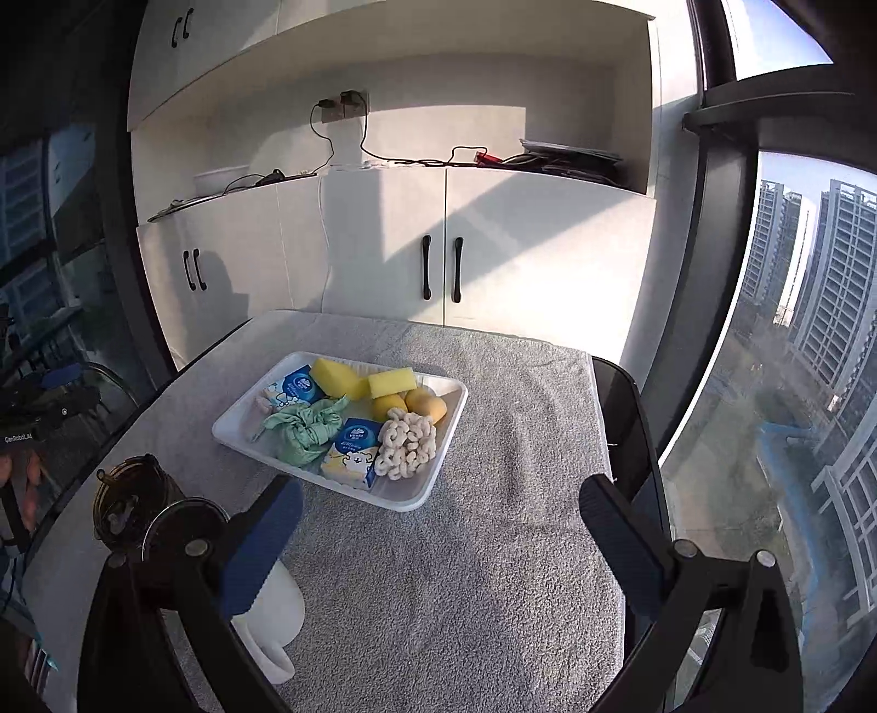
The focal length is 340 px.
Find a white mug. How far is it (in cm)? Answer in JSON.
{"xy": [272, 622], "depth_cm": 16.7}
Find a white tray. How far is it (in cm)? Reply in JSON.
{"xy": [233, 429], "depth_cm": 36.3}
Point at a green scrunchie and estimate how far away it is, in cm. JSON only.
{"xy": [312, 426], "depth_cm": 34.6}
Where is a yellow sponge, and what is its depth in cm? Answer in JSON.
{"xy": [400, 379], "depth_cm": 37.2}
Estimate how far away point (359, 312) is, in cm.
73.3
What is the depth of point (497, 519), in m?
0.296
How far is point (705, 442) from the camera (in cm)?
59.8
